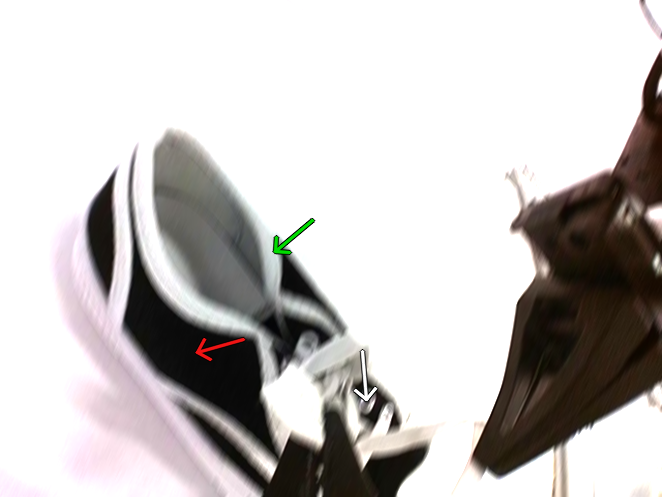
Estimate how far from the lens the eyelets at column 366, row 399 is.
~0.15 m.

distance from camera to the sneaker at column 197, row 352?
~0.11 m.

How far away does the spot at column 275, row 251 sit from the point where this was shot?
~0.13 m.

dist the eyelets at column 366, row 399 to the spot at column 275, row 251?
~0.08 m.

